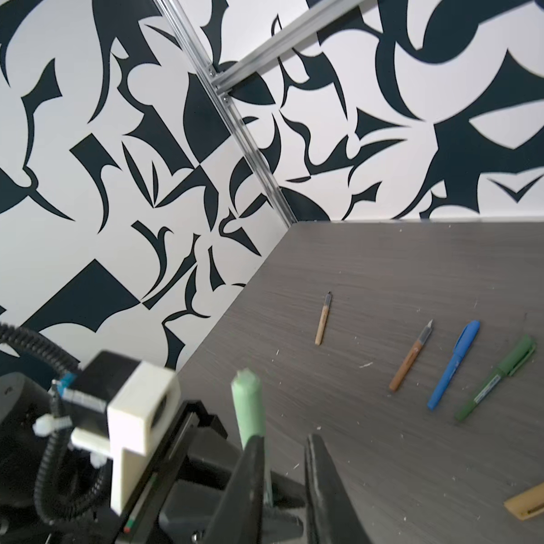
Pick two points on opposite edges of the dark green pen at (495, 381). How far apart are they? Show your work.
True span ~ 13.4 cm
Opposite edges: (460, 421), (533, 339)
Span in pixels = sqrt((533 - 460)**2 + (421 - 339)**2) = 110 px
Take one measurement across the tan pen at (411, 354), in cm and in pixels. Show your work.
True span ~ 12.0 cm
Opposite edges: (391, 390), (432, 321)
Span in pixels = sqrt((432 - 391)**2 + (390 - 321)**2) = 80 px
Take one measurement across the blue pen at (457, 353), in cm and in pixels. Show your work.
True span ~ 13.7 cm
Opposite edges: (429, 408), (475, 320)
Span in pixels = sqrt((475 - 429)**2 + (408 - 320)**2) = 99 px
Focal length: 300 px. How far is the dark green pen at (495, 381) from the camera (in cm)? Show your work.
Distance from the camera = focal length * true span / span in pixels = 300 * 13.4 / 110 = 36.5 cm
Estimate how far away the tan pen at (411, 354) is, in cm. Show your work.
Distance from the camera = focal length * true span / span in pixels = 300 * 12.0 / 80 = 45.0 cm
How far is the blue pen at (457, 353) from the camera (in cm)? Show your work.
Distance from the camera = focal length * true span / span in pixels = 300 * 13.7 / 99 = 41.5 cm
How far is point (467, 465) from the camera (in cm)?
34.1
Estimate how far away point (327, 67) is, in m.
0.587
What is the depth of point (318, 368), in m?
0.531
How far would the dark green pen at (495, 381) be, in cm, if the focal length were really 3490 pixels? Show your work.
Distance from the camera = focal length * true span / span in pixels = 3490 * 13.4 / 110 = 425.1 cm
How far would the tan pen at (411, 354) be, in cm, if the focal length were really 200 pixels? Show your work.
Distance from the camera = focal length * true span / span in pixels = 200 * 12.0 / 80 = 30.0 cm
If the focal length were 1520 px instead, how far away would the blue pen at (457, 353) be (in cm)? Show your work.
Distance from the camera = focal length * true span / span in pixels = 1520 * 13.7 / 99 = 210.3 cm
